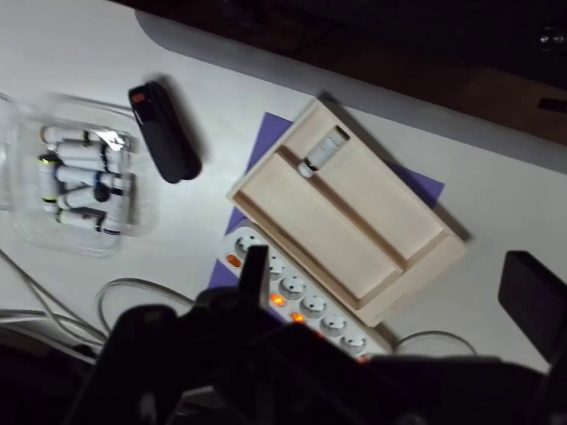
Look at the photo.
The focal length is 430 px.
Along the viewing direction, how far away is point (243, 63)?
roughly 0.554m
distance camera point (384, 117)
roughly 0.558m
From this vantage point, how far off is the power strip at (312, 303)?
roughly 0.652m
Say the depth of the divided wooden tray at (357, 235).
roughly 0.615m
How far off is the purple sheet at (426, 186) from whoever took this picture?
roughly 0.585m
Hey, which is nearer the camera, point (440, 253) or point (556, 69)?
point (556, 69)
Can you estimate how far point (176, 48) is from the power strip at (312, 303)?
roughly 0.401m
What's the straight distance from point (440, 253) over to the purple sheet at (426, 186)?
roughly 0.099m
